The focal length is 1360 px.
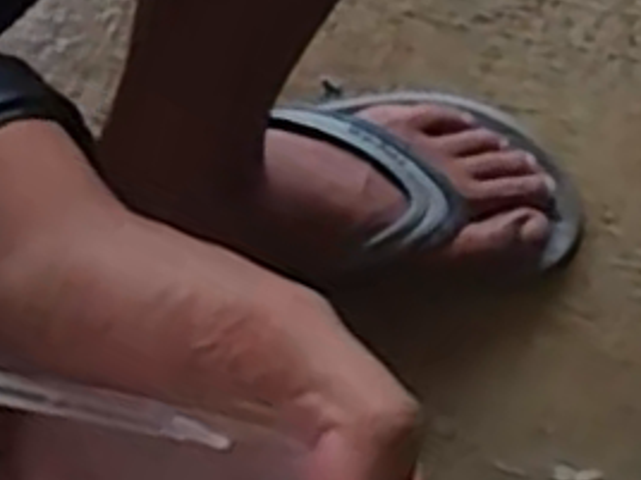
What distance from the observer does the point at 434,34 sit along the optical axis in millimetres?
785

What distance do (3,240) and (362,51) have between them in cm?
48.9

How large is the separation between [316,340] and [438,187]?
442mm

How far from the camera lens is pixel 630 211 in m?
0.759

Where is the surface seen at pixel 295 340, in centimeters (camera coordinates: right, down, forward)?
(-0.5, 2.1, 28.8)

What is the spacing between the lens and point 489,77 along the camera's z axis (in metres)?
0.779

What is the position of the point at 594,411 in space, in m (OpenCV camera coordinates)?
(0.151, 0.095, 0.744)

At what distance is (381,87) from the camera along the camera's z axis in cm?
78.4

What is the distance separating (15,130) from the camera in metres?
0.338

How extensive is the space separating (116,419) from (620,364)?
494 mm

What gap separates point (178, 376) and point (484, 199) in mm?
452

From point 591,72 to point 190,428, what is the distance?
1.740ft

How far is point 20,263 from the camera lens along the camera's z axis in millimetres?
312

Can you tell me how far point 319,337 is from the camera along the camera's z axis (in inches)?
11.35

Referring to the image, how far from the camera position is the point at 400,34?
30.98 inches

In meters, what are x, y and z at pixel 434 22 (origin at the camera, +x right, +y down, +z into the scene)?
(0.066, -0.127, 0.786)

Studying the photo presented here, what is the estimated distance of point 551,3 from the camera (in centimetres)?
78.1
